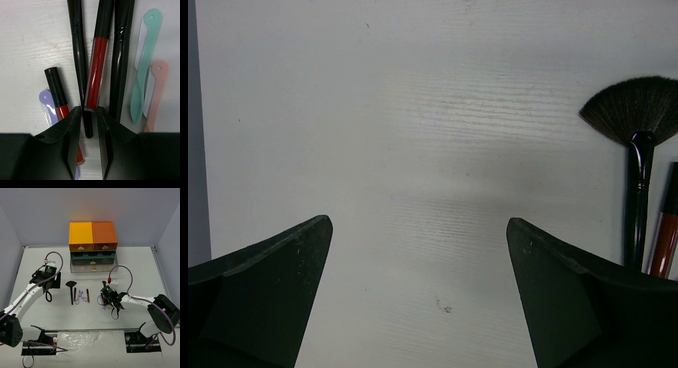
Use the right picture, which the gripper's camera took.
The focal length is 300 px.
**Question:** How far from the tips of my gripper is the red pencil @ (664, 230) in millimetres? Leave out the unit.
**Answer:** 195

**Question:** Give me the side offset to the fan brush @ (636, 107), measured from the fingertips. (in millimetres)
**Answer:** right 154

**Question:** How far should I advance the hand so its fingertips are level with the fan brush @ (636, 107) in millimetres? Leave out the unit.
**Answer:** 100

